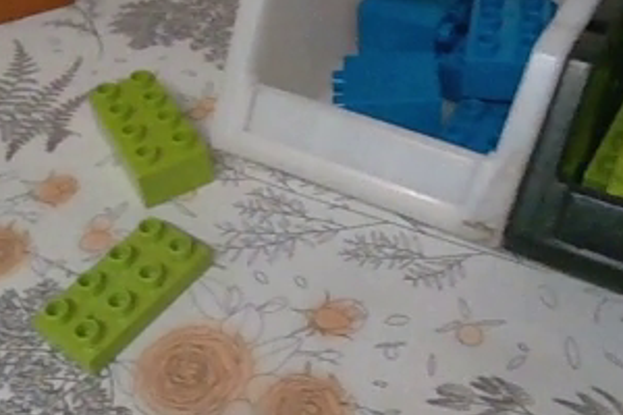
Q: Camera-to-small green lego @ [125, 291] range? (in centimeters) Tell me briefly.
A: Estimated at 29.3 cm.
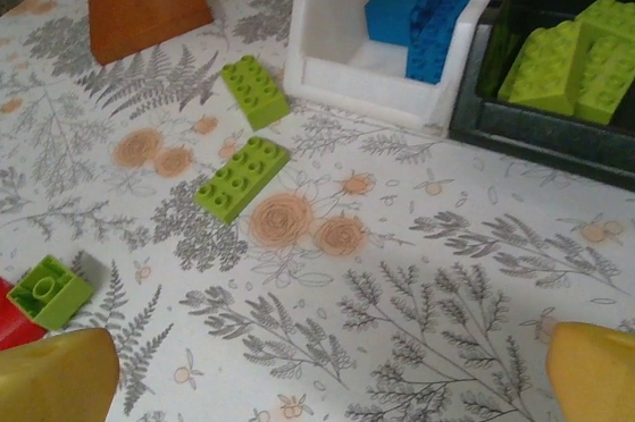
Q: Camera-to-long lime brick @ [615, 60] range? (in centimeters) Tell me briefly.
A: Estimated at 27.8 cm.
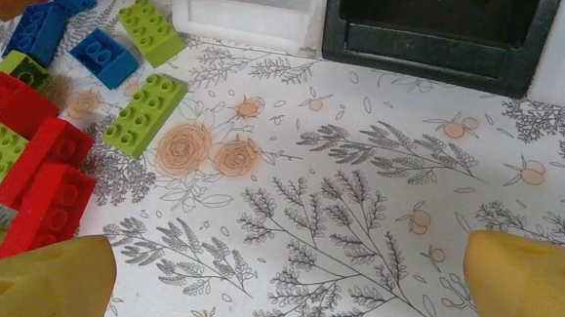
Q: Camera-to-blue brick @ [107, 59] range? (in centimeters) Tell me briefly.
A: Estimated at 29.9 cm.
